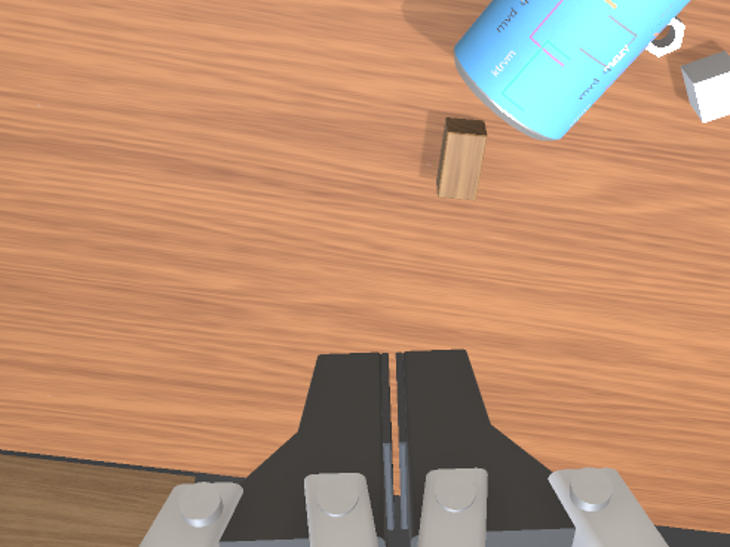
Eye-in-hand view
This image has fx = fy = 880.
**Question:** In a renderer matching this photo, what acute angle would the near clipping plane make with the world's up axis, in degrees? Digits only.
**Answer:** 54

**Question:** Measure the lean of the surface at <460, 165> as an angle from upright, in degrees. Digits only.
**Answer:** 90

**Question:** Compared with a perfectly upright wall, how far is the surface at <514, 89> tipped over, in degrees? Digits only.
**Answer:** 72

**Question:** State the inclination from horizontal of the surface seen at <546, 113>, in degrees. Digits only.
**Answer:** 15

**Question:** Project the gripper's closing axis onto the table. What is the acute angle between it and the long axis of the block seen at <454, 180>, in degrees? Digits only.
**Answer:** 82

